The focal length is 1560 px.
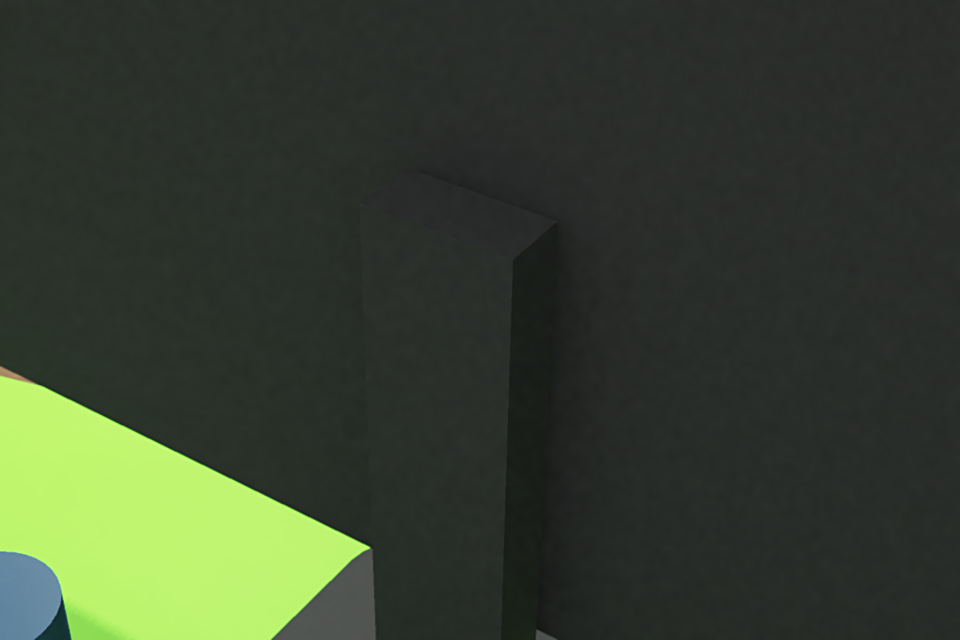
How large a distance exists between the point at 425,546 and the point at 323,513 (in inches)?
3.27

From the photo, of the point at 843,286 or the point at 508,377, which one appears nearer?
the point at 843,286

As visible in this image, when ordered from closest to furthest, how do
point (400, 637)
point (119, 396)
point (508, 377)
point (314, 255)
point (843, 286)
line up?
point (843, 286), point (508, 377), point (314, 255), point (400, 637), point (119, 396)

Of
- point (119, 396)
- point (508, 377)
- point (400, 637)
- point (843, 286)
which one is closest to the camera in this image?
point (843, 286)

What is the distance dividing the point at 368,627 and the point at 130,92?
0.889 ft

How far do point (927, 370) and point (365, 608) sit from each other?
1.150ft

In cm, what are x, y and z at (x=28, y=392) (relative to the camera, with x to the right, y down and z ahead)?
(-24.3, 3.9, 83.9)

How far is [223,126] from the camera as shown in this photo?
530mm

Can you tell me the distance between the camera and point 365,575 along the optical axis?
719mm

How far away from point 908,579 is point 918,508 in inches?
1.09

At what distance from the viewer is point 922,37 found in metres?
0.373

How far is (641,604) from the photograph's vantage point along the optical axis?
1.748ft

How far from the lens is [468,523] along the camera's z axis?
0.520 m

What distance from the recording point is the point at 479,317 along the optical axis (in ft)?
1.534

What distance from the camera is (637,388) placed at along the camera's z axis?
1.585ft

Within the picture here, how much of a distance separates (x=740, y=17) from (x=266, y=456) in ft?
0.964

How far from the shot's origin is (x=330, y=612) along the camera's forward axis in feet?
2.296

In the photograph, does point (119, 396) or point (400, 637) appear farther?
point (119, 396)

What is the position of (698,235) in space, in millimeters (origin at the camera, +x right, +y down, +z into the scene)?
(62, -24, 440)

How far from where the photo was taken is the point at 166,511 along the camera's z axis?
2.512 feet

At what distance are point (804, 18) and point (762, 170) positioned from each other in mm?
46

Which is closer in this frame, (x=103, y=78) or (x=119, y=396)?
(x=103, y=78)

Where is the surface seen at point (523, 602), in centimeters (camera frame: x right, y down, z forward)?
(1.5, 10.0, 54.9)
